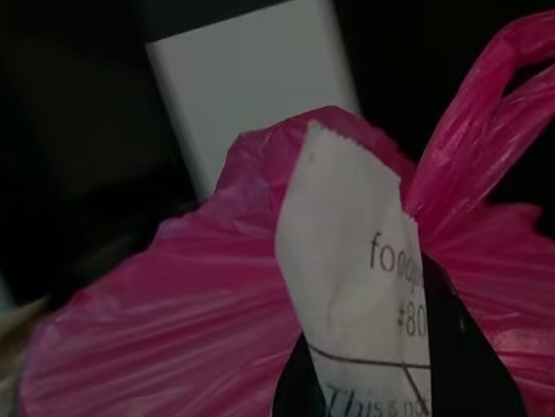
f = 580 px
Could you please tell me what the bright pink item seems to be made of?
It seems to be made of thin, shiny, crinkled plastic.
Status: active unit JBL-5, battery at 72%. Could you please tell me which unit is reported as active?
The active unit is JBL-5.
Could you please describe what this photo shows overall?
A bright pink plastic bag fills much of the view, with a strip of white printed paper in front of it and dark shapes on either side of the paper. Behind the bag, a plain pale panel stands out against a very dark background.
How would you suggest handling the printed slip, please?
Please grip it lightly and pull gently, as thin paper can tear easily.
The white receipt at x=365, y=318 — depth? (in cm)
6.4
